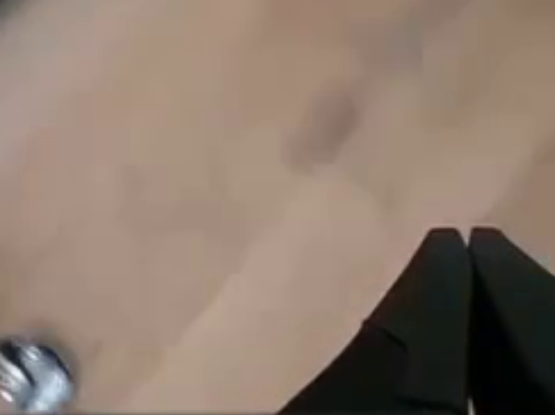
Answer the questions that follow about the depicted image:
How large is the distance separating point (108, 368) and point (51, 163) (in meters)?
0.119

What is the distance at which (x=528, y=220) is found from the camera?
42.5 centimetres

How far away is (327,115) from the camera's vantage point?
0.436 meters

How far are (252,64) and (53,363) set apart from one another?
19.7 centimetres

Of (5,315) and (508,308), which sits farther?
(5,315)

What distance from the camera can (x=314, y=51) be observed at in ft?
1.438

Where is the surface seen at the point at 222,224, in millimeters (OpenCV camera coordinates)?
(-29, 9, 435)

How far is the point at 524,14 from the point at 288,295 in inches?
8.72

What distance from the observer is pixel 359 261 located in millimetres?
429

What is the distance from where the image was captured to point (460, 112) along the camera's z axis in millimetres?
431

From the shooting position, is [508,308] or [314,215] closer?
[508,308]

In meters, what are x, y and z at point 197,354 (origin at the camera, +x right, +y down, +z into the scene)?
(-0.042, 0.081, 0.431)

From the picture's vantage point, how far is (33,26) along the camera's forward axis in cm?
44.8

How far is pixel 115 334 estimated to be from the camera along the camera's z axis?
434 millimetres

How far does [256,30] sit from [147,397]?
0.217 metres

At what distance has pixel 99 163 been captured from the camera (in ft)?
1.447

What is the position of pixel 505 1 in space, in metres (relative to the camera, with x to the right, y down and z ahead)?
(0.141, -0.128, 0.434)

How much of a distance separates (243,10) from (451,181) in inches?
6.33

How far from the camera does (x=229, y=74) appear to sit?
0.440 meters

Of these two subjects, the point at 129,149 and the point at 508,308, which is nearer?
the point at 508,308

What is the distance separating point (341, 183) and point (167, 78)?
4.67 inches
